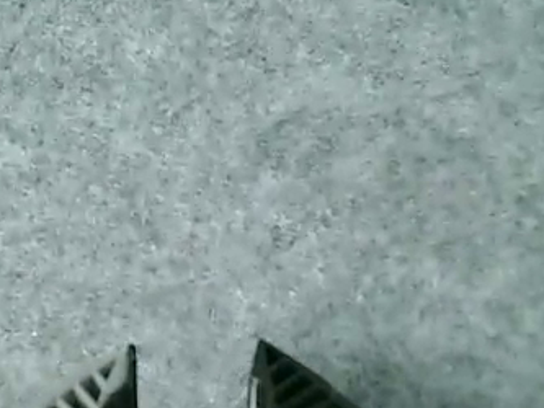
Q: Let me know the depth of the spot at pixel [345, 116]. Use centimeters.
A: Estimated at 17.4 centimeters.
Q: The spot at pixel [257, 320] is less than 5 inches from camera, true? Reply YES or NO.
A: NO
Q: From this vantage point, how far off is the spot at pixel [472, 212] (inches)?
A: About 6.5 inches.
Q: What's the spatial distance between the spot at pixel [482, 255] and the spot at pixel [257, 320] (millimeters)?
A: I get 50 millimeters.
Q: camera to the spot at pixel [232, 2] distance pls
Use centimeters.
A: 18.4 centimeters from the camera.
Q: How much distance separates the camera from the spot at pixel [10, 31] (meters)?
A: Estimated at 0.186 meters.
